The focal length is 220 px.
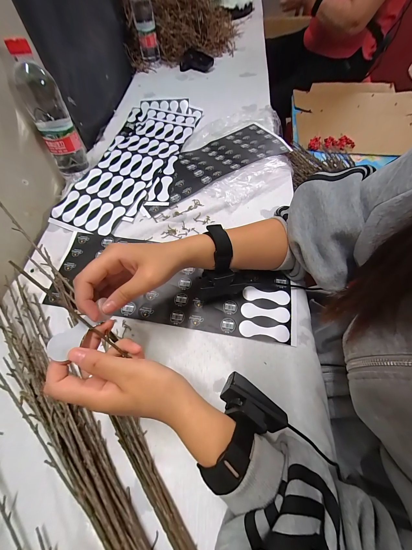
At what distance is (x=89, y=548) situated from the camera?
0.23 meters

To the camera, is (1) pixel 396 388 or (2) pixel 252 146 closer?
(1) pixel 396 388

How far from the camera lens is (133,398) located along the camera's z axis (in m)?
0.19

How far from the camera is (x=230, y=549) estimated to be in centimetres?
17.2

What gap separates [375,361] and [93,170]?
1.948 ft

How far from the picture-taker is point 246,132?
579 mm

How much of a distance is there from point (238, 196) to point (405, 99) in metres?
1.18

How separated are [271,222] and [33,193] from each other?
461 mm

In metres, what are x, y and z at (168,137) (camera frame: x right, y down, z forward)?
(-0.098, -0.358, 0.567)

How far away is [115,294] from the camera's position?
0.23 m

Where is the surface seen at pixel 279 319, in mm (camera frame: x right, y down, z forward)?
(114, 69, 336)

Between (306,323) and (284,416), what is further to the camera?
(306,323)

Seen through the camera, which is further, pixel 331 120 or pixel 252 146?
pixel 331 120

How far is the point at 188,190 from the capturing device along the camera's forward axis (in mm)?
460

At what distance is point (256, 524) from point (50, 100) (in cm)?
65.3

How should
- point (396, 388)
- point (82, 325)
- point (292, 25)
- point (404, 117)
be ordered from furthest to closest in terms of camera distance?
point (292, 25)
point (404, 117)
point (82, 325)
point (396, 388)

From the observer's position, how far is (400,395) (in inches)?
6.87

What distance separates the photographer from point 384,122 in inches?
38.09

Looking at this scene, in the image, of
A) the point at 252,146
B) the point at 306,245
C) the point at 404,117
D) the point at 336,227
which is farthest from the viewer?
the point at 404,117

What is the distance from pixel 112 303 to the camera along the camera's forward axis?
232mm

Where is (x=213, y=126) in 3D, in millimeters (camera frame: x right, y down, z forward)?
(20, -385, 567)

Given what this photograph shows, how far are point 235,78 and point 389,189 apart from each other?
33.12 inches

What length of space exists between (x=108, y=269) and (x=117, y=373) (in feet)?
0.33
